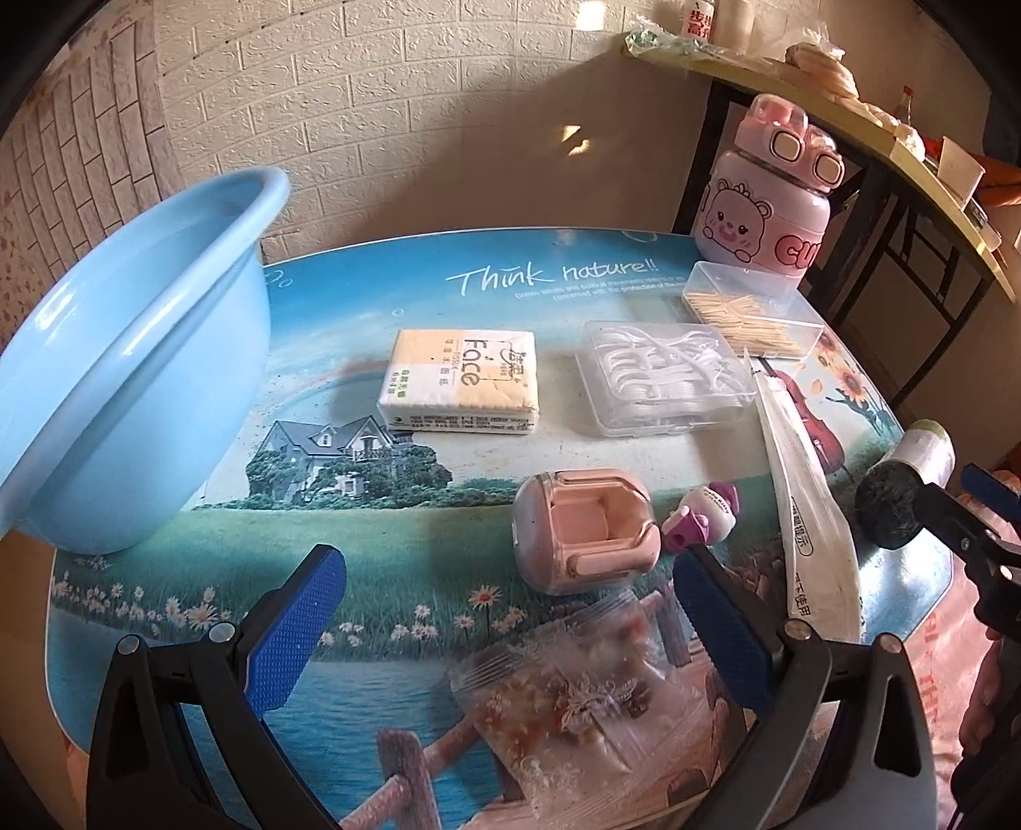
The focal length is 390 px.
The long white packet at (811, 511) should sit in the middle of the final image. Adding canvas is not allowed, only trimming: which side, left or right?
left
If a reach ended at the tissue pack instead of the long white packet at (811, 511), which way must the arm go to fix it, right or left?
right
Imagine arms parked at each side of the frame. Which arm, left or right, would need to stretch less to reach the toothpick box at (747, 307)?
right
